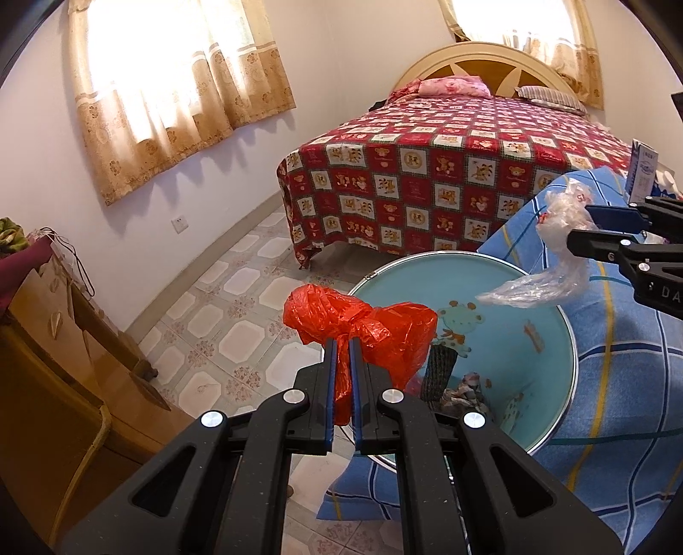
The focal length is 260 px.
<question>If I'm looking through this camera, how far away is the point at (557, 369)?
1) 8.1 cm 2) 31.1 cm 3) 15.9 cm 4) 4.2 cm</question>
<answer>3</answer>
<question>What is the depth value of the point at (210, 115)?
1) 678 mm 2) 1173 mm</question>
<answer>2</answer>
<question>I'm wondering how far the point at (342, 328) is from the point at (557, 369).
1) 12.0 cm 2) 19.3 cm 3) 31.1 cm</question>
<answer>2</answer>
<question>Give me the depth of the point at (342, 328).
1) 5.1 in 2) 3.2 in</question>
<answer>1</answer>
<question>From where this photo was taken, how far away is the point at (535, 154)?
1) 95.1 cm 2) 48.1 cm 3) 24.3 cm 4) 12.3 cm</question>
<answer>2</answer>
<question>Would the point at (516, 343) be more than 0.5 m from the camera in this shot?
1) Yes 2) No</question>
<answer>2</answer>
